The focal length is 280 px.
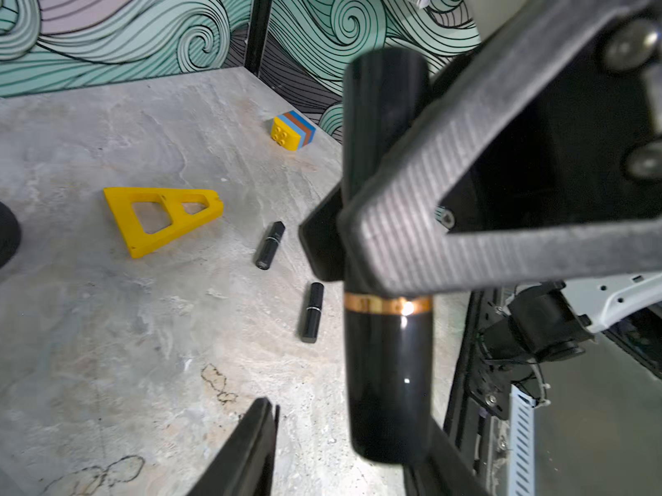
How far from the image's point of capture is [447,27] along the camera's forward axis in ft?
1.759

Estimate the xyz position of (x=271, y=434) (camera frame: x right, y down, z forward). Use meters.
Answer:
(-0.018, 0.054, 0.085)

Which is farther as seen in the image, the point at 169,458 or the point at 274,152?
the point at 274,152

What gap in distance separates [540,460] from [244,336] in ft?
1.458

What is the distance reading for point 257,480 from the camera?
2.92 inches

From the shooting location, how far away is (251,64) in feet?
2.449

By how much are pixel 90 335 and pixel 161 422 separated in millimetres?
105

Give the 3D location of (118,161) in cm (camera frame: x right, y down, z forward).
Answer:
(-29.8, -11.3, 39.9)

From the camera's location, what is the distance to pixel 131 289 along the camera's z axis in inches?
12.15

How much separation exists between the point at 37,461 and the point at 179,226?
0.232 meters

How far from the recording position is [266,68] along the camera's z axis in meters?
0.755

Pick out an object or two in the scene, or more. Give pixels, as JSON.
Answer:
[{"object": "held lipstick", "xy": [387, 343]}]

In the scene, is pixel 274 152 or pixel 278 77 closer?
pixel 274 152

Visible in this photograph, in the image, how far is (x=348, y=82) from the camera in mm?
64

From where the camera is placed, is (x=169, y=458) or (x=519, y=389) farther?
(x=519, y=389)

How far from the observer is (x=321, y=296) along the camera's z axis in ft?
1.253

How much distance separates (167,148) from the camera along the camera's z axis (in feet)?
1.476

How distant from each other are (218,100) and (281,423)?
0.568 metres
